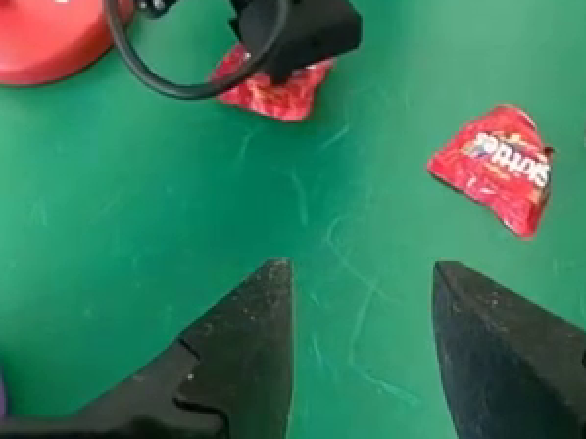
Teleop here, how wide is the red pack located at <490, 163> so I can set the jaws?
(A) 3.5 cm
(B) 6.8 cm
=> B
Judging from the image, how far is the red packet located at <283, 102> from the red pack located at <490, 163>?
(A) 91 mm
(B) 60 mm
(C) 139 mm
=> C
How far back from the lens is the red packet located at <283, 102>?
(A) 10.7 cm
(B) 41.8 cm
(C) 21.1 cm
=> B
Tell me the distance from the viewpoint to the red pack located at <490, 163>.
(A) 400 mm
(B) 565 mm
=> A
